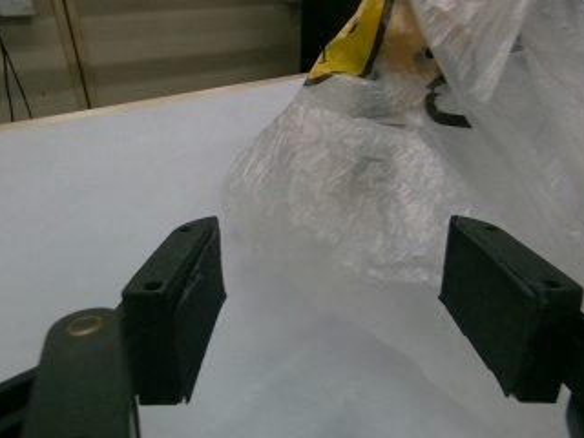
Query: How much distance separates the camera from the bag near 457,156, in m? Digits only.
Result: 0.179
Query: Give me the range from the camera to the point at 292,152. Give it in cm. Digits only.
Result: 20.1
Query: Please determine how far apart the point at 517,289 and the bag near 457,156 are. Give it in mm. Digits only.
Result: 118
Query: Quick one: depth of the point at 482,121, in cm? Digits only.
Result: 17.1
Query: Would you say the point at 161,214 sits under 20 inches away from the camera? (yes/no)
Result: yes
